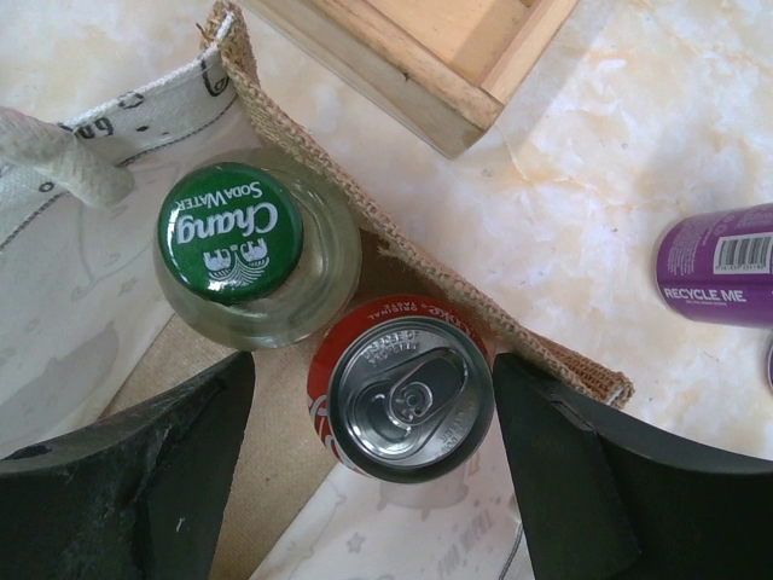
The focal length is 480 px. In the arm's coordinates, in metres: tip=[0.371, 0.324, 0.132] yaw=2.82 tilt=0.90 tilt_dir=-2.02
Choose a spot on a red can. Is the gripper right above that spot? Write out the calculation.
Red can: pixel (410, 405)
Going straight down, the gripper lands at: (374, 358)
Offset right in the image ~ 0.010 m
Offset up in the image ~ -0.015 m
Image right, in the arm's axes = (cos(yaw), sin(yaw)) = (cos(2.82), sin(2.82)) = (-0.949, 0.316)
Image up, in the arm's axes = (-sin(yaw), cos(yaw)) = (-0.316, -0.949)
Move = offset right * image right + offset up * image up = 0.010 * (-0.949, 0.316) + (-0.015) * (-0.316, -0.949) = (-0.005, 0.017) m
Goal = tip + move = (0.371, 0.324) + (-0.005, 0.017) = (0.366, 0.341) m
Distance to move = sqrt((-0.005)**2 + 0.017**2) = 0.018 m
Lined up (within 0.02 m)? 0.018 < 0.02, so yes
